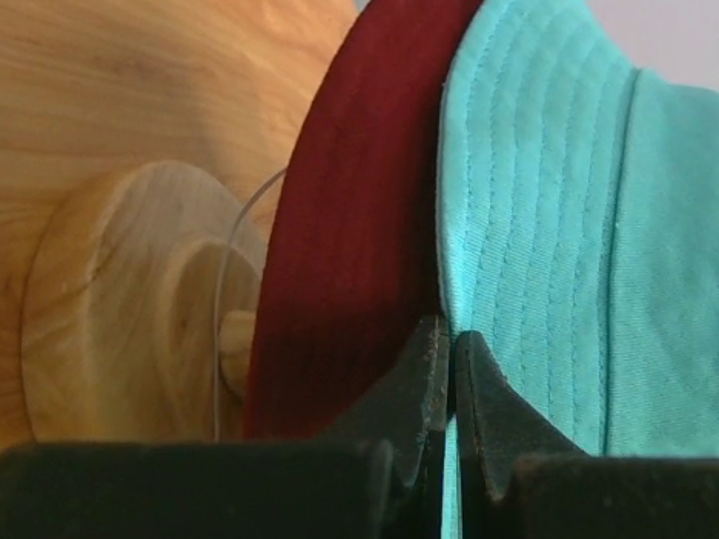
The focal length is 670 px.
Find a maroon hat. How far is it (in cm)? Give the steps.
Position in the image: (351, 275)
Edge pixels: (285, 173), (434, 205)
Span in pixels = sqrt((434 - 285)**2 + (205 - 173)**2) = 152 px
Real span ~ 3.5 cm
Distance = focal length * real span / span in pixels = 670 * 3.5 / 152 = 15.4 cm
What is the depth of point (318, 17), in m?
0.580
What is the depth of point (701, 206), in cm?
17.8
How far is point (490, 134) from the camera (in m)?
0.163
